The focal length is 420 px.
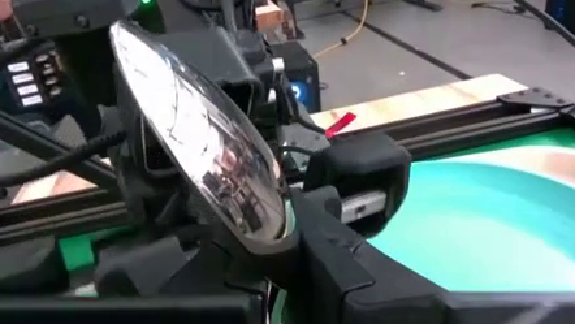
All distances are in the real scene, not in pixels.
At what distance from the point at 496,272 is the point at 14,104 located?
62.55 inches

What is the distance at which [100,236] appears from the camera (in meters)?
0.46

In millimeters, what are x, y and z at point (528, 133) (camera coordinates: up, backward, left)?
(34, -518, -277)

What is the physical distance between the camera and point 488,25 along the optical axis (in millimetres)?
3336

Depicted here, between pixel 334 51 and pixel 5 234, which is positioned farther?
pixel 334 51

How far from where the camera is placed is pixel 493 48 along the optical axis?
290.7cm

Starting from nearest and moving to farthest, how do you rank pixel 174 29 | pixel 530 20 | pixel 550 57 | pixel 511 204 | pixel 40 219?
1. pixel 174 29
2. pixel 511 204
3. pixel 40 219
4. pixel 550 57
5. pixel 530 20

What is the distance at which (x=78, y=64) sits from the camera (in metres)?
0.17

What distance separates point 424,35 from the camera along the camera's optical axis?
335.4 centimetres

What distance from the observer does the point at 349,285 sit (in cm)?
6.4

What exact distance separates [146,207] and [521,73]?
2803mm

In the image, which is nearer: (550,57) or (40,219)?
(40,219)

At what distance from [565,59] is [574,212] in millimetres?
2699

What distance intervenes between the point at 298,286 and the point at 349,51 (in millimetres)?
3318

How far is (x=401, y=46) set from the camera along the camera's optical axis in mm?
3186

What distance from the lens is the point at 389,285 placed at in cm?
6.4

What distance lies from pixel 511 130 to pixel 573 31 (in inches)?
118.39

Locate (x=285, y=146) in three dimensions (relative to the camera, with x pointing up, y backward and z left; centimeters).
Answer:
(1.8, -47.8, 0.4)

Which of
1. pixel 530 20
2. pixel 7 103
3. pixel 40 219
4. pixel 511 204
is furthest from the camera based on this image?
pixel 530 20

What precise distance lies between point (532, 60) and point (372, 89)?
0.98 meters

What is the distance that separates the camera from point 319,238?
0.08 m

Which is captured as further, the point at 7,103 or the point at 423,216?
the point at 7,103

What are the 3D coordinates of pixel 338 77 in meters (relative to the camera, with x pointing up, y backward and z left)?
(0.567, -2.849, -0.333)
